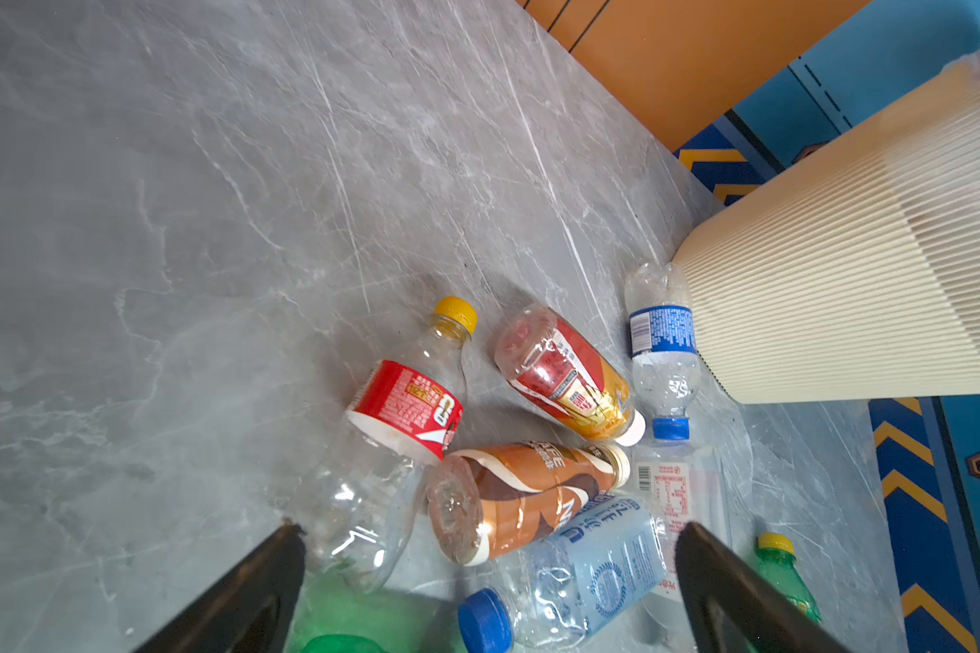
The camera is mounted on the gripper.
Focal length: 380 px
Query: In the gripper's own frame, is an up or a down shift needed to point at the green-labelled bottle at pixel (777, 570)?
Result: down
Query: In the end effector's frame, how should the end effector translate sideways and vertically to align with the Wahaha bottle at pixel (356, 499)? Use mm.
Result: 61 millimetres to the left, 57 millimetres down
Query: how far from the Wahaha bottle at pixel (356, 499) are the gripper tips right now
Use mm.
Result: roughly 105 millimetres
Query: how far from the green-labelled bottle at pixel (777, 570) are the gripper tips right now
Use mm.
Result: roughly 440 millimetres
